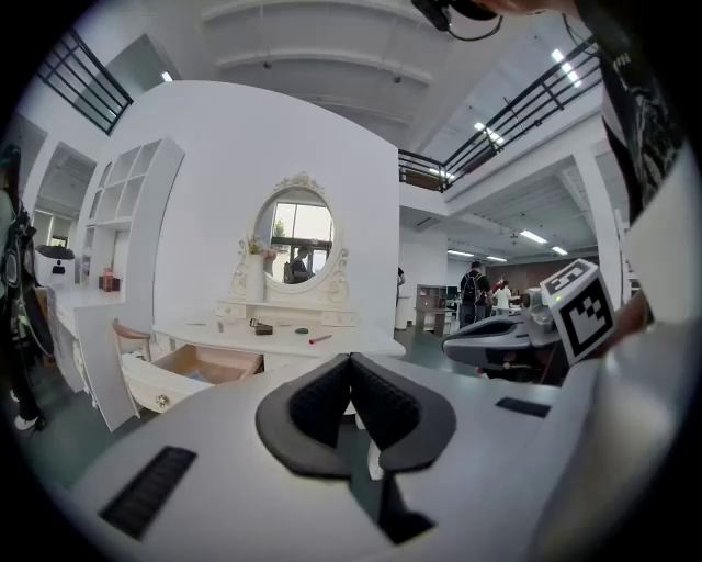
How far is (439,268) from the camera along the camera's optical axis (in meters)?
4.111

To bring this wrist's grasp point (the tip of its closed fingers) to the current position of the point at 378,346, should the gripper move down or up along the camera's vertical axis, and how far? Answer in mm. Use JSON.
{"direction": "down", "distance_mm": 197}

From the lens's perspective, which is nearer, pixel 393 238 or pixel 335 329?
pixel 335 329

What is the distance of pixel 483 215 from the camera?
3122 millimetres

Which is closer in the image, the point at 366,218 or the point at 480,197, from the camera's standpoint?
the point at 366,218

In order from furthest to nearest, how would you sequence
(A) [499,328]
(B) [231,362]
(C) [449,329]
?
(C) [449,329] > (B) [231,362] > (A) [499,328]

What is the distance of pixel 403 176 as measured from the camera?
295.5 cm

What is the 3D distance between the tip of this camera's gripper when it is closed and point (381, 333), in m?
0.669

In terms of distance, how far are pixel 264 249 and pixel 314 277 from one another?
30.0 cm

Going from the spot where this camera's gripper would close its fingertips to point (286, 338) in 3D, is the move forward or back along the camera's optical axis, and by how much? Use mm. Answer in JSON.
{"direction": "forward", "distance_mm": 457}

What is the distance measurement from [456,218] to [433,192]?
0.752 metres

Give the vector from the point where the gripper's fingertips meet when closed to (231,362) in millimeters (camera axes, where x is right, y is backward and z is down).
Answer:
(-446, -389, 265)

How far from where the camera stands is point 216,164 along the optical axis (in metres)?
0.821

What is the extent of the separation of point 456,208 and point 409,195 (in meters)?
0.975

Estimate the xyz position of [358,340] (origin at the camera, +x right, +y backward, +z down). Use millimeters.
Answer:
(32, -621, 248)

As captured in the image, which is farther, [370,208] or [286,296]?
[370,208]

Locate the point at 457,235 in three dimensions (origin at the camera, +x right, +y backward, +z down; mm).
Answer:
(3049, -4109, -1186)

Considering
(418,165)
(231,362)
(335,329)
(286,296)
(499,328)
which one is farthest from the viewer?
(418,165)

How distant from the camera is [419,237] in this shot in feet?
13.275

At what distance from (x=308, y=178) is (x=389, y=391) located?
1.082 metres

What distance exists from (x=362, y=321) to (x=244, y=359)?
25.10 inches

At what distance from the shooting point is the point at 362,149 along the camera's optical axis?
38.93 inches

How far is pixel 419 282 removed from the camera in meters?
4.004

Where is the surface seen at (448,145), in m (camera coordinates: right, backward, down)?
(2.039, -2.586, -2.745)

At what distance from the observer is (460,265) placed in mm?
4370

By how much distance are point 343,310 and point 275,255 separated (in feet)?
1.625

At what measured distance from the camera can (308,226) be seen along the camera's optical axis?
0.940 meters
